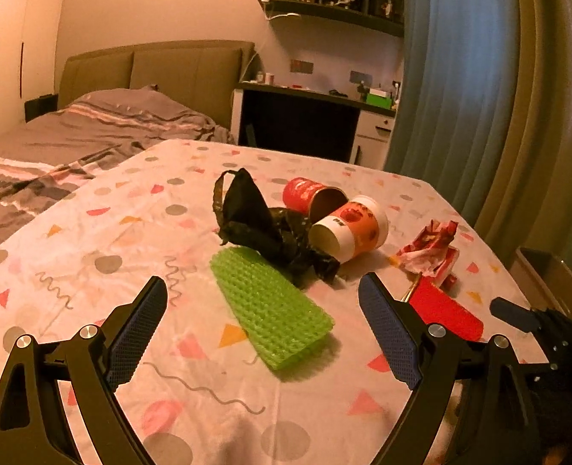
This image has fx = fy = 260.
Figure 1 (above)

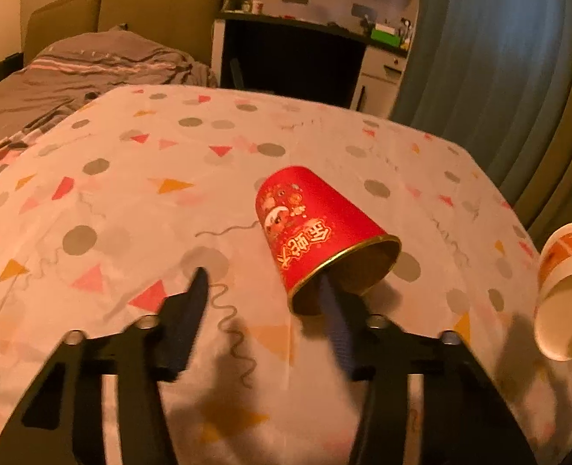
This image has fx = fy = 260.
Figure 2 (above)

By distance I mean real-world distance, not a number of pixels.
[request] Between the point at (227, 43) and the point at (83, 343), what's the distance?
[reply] Looks like 1305 mm.
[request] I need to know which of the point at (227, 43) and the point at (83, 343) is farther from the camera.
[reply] The point at (227, 43), it's more distant.
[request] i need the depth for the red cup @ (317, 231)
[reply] 119 mm from the camera.
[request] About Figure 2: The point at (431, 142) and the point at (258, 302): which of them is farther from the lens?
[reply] The point at (431, 142) sits farther back.
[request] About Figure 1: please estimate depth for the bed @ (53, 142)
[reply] Around 846 mm.
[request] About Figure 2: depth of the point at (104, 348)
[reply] Depth: 64 mm.
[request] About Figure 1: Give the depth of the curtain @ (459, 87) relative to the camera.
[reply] 656 mm or so.
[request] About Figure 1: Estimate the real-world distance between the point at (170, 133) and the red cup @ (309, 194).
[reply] About 1136 mm, straight-line.
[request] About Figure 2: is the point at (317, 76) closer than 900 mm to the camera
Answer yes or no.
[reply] No
